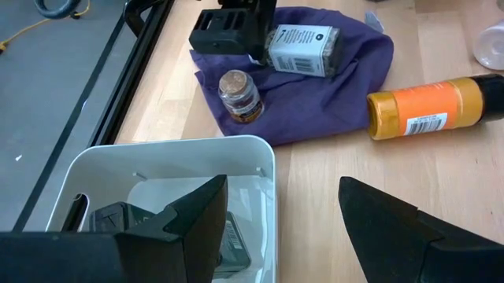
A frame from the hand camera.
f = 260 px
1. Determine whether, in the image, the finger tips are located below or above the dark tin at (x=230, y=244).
In the image, the finger tips are above the dark tin at (x=230, y=244).
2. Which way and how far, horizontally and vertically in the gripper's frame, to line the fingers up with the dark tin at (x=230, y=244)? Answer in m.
Move the gripper 0.032 m to the left and 0.104 m down.
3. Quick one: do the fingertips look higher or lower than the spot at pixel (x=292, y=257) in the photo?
In the photo, the fingertips appear higher than the spot at pixel (x=292, y=257).
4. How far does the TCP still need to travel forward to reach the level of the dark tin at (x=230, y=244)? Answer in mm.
83 mm or so.
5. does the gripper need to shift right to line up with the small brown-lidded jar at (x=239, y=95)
nope
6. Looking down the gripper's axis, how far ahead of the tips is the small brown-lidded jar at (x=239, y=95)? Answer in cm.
Looks like 17.1 cm.
